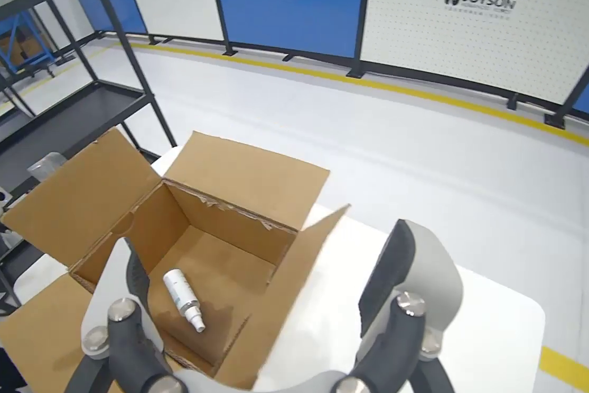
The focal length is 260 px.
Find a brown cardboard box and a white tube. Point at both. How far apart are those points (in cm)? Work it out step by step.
Brown cardboard box: pixel (226, 216), depth: about 47.4 cm
White tube: pixel (186, 301), depth: about 46.1 cm
Offset across the image: about 16.7 cm
Depth offset = 47.4 - 46.1 = 1.3 cm
Distance = sqrt(offset across the image^2 + depth offset^2) = sqrt(16.7^2 + 1.3^2) = 16.8 cm
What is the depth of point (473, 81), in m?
1.759
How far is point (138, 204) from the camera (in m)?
0.473
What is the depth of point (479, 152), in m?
1.508
